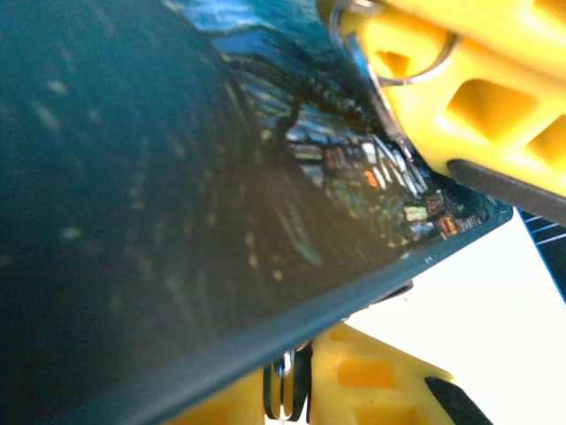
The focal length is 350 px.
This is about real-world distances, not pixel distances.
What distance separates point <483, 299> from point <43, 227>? Around 11.6 inches
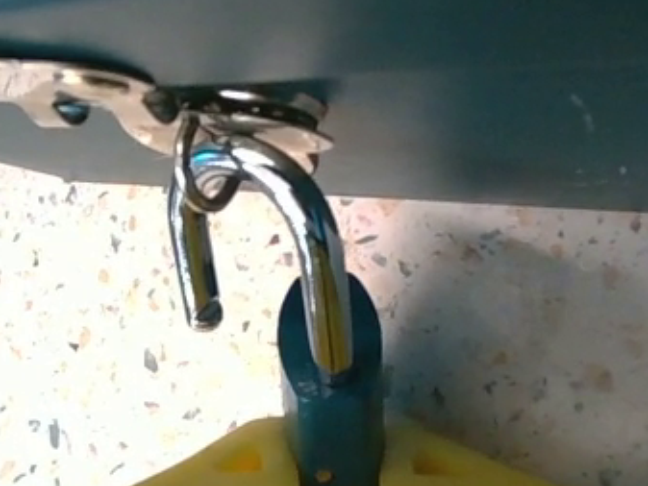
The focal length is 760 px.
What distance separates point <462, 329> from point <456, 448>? Around 0.8 inches
